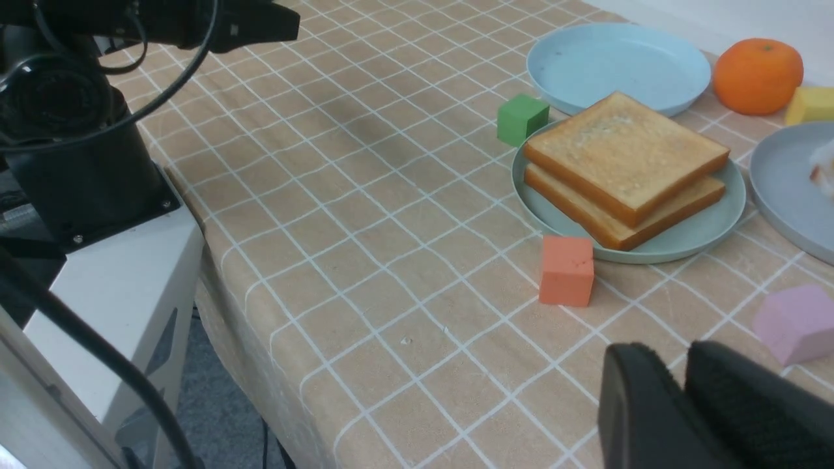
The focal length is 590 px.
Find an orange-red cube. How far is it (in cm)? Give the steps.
Pixel: (566, 270)
Opposite edges: (565, 305), (570, 237)
Size in pixels = √((570 − 565)² + (305 − 237)²) = 68 px
True size ≈ 4.9 cm
Distance = focal length × true size / size in pixels = 590 × 4.9 / 68 = 42.5 cm
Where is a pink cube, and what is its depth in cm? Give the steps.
Pixel: (795, 322)
Opposite edges: (786, 289), (805, 360)
Size in pixels = √((805 − 786)² + (360 − 289)²) = 73 px
True size ≈ 4.7 cm
Distance = focal length × true size / size in pixels = 590 × 4.7 / 73 = 38.0 cm
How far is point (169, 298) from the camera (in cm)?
48.6
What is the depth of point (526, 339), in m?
0.407
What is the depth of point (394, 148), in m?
0.572
